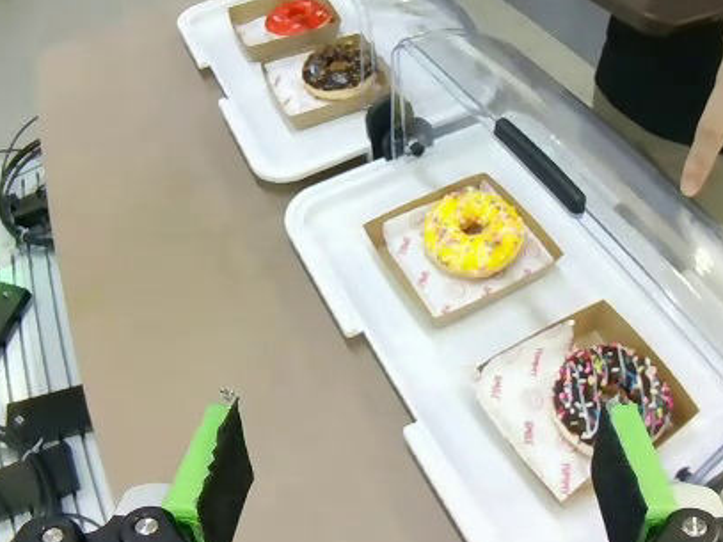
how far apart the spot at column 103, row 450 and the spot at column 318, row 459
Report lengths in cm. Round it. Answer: It comes to 19 cm.
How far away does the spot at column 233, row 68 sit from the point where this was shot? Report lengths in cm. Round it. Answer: I'd say 84 cm.
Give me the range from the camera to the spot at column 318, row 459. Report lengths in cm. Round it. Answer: I'd say 51 cm.
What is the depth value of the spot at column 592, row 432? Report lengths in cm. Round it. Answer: 45 cm or so.
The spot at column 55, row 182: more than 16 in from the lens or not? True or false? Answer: True.
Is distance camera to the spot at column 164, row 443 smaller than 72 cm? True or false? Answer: True.
